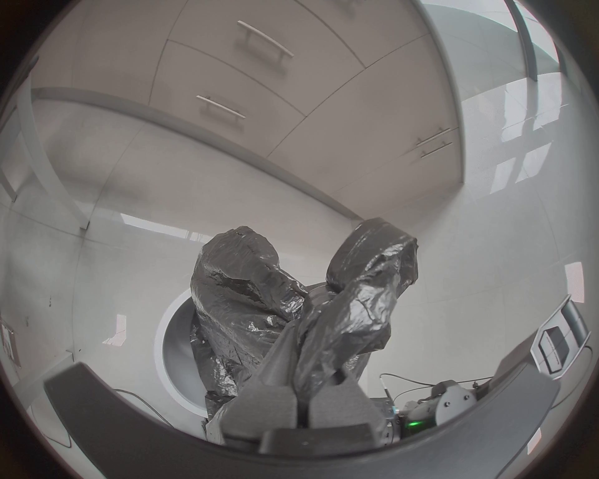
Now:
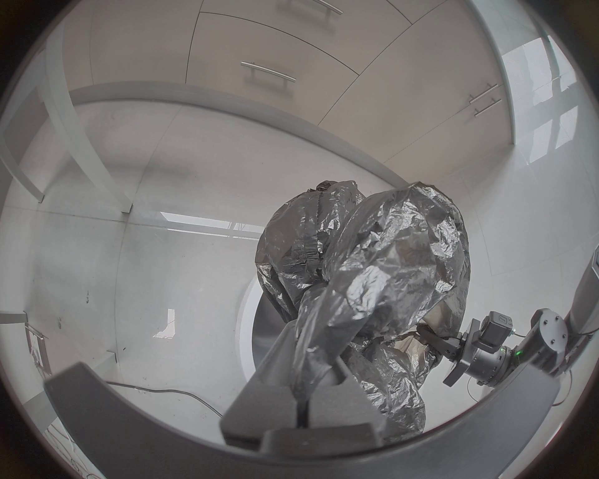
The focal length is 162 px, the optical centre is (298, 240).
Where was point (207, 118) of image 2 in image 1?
[166, 139]
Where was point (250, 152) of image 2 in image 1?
[199, 178]
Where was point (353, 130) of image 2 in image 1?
[299, 164]
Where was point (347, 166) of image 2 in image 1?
[295, 194]
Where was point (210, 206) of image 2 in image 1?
[155, 230]
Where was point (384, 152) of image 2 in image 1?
[330, 185]
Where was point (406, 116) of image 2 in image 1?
[350, 155]
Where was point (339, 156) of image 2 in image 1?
[289, 184]
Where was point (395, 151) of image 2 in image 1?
[340, 185]
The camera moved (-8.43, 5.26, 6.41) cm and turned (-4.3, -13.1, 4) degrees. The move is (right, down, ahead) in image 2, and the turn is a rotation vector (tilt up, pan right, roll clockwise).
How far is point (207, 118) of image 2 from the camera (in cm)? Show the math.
In image 1: (166, 139)
Lens distortion: too large to triangulate
Estimated depth ≈ 42.0 cm
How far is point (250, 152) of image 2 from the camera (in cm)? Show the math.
In image 1: (199, 178)
Lens distortion: too large to triangulate
Estimated depth ≈ 46.6 cm
